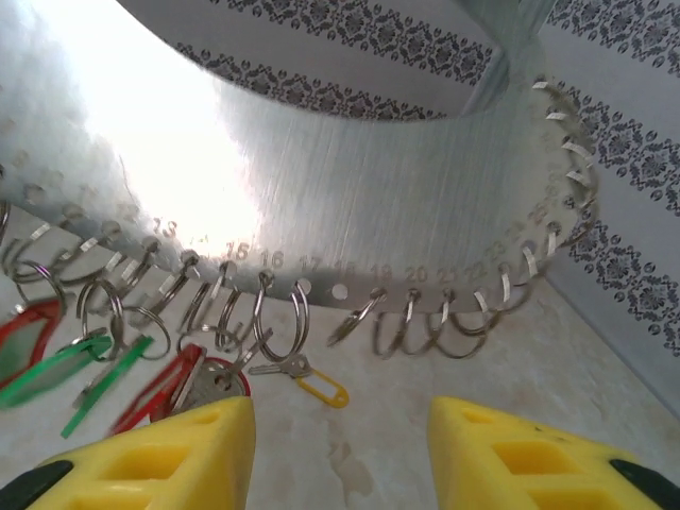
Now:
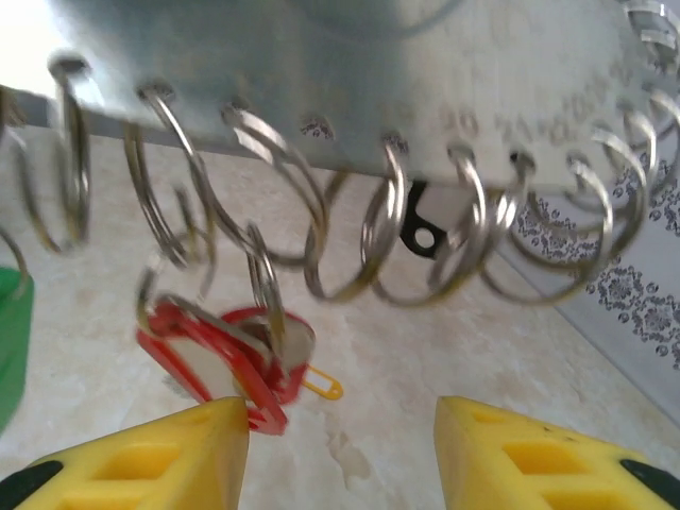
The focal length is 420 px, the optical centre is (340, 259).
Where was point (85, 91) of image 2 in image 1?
moved
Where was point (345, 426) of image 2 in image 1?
[349, 437]
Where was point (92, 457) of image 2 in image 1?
on the gripper
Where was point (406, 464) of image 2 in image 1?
[410, 481]
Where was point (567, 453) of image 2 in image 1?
on the gripper
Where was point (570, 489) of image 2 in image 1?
on the gripper
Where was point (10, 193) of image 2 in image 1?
hidden
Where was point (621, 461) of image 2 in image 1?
on the gripper
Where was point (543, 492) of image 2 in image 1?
on the gripper
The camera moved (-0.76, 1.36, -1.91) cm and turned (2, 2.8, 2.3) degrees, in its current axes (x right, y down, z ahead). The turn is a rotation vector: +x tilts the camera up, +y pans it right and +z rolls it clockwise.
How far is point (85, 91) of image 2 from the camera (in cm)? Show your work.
Match in image 1: it moved, so can't triangulate
Depth by eye: about 4.4 cm
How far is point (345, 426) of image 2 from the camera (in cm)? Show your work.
Match in image 1: (349, 437)
Lens distortion: small
Without the rotation = (349, 437) rotated by (-2, -2.8, -2.3) degrees = (336, 454)
Disparity in y = 454 - 426 = 28 px
Pixels from centre = 454 - 259 = 195 px
Depth = (focal length * move down - pixels from centre * move ahead) / disparity = (420 * 1.36 - 195 * (-1.91)) / 28 = (571.2 - (-372.45)) / 28 = 943.65 / 28 = 33.7 cm
